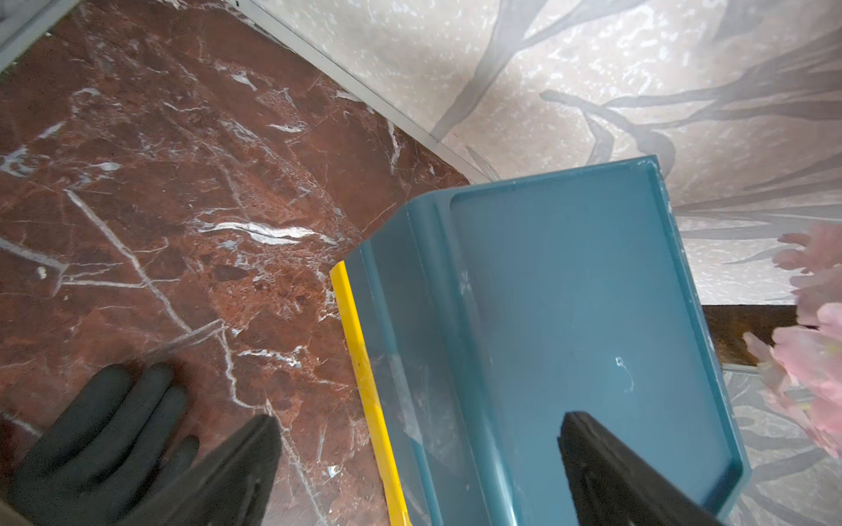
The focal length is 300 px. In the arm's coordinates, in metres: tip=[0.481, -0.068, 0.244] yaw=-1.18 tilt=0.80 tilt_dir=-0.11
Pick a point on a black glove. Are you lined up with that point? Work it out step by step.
Black glove: pixel (80, 481)
Spot straight below the gripper: (318, 362)
Gap right in the image ≈ -0.154 m
Gap up in the image ≈ -0.063 m
Image right, in the arm's axes = (cos(yaw), sin(yaw)) = (cos(-1.18), sin(-1.18)) = (0.381, -0.925)
Image up, in the arm's axes = (-sin(yaw), cos(yaw)) = (0.925, 0.381)
Move = gap right · image right + gap up · image up = -0.154 · (0.381, -0.925) + (-0.063) · (0.925, 0.381) = (-0.117, 0.118) m
New position = tip + move = (0.481, -0.068) + (-0.117, 0.118) = (0.364, 0.050) m
Distance to move = √((-0.117)² + 0.118²) = 0.166 m
Lined up (within 0.02 m)? 0.166 ≥ 0.02, so no
